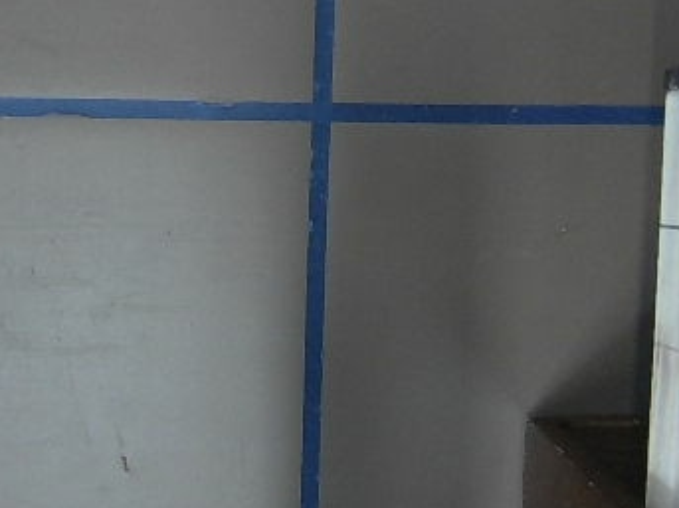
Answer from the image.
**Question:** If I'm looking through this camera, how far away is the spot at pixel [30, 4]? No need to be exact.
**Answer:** 45 cm

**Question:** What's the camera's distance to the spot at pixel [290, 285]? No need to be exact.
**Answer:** 49 cm

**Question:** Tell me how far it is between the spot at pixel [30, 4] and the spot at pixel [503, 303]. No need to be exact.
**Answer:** 29 cm

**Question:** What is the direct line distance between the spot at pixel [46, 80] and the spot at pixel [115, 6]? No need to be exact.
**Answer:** 5 cm

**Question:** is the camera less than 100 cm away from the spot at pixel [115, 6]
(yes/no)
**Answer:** yes

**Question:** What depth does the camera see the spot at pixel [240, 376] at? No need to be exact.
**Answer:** 50 cm

